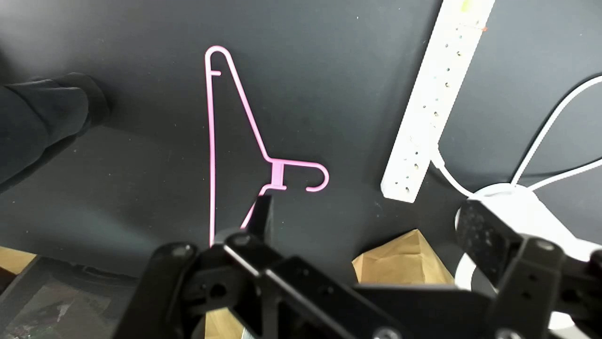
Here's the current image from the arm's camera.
Prompt: I want to know how far the point at 453,173 is from the camera.
Response: 56.6 cm

Prompt: Who's farther from the camera here, the point at 343,239 or the point at 451,136?
Response: the point at 343,239

Prompt: Does the point at 222,250 or the point at 265,209 sit farther from the camera?
Response: the point at 265,209

Prompt: i need the depth for the point at 125,206
Response: 63.6 cm

Prompt: If I'm looking through this camera, how far away is the point at 384,61?
Response: 49.3 cm

Prompt: What is the Euclidean distance between the point at 384,61 and the point at 222,250?
Response: 44.3 cm

Prompt: Please give distance of the point at 343,239 from the point at 451,136.
Response: 25.9 cm

